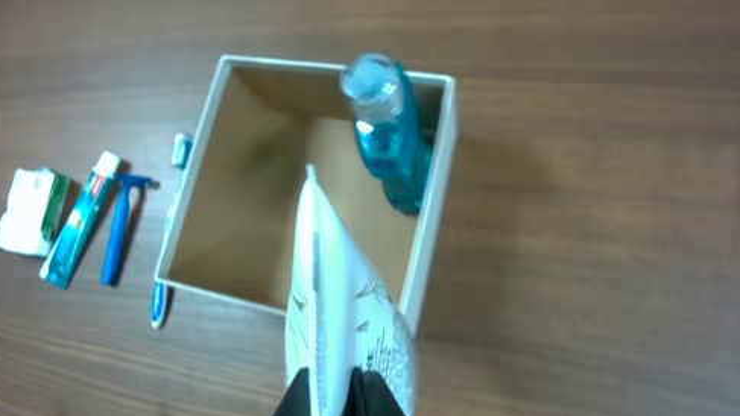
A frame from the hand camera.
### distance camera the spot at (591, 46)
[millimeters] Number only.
438

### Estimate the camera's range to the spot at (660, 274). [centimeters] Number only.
38.4

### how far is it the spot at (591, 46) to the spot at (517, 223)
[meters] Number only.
0.173

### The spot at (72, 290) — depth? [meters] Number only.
0.484

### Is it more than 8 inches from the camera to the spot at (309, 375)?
No

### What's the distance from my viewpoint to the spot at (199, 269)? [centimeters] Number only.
40.5

